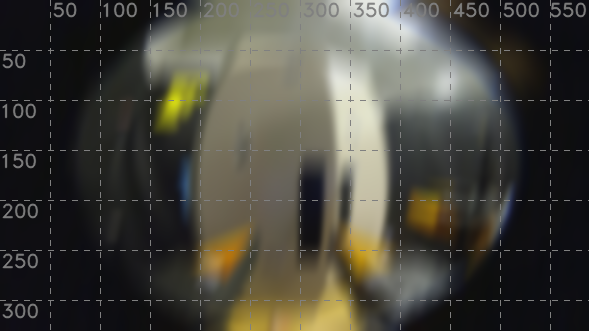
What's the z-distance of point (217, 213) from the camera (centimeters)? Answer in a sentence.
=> It's about 22.0 cm away.
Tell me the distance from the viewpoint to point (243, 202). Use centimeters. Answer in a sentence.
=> Its depth is about 21.5 cm.
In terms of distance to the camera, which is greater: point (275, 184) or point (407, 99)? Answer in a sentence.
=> Point (407, 99) is the farther one.
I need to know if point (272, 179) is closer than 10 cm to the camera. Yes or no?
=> No.
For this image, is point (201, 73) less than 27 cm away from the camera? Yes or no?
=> No.
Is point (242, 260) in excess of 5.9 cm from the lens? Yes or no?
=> Yes.
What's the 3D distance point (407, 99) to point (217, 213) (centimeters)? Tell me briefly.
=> Somewhere around 265.3 cm.
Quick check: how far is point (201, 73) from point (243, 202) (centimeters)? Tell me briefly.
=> Roughly 106.6 cm in a straight line.
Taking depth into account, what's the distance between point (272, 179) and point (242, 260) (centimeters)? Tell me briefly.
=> roughly 13.7 cm
